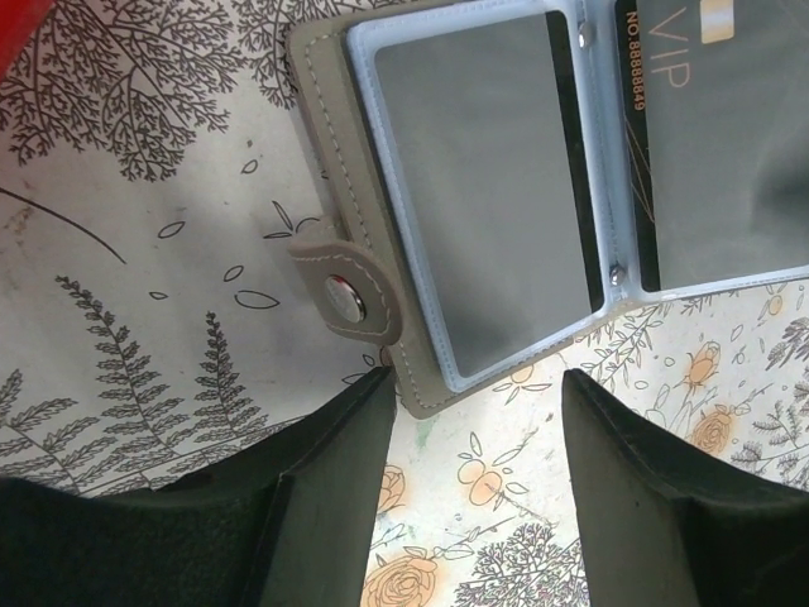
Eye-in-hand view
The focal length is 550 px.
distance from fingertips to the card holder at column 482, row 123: 6.6 cm.
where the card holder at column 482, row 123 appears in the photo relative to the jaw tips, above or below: Above.
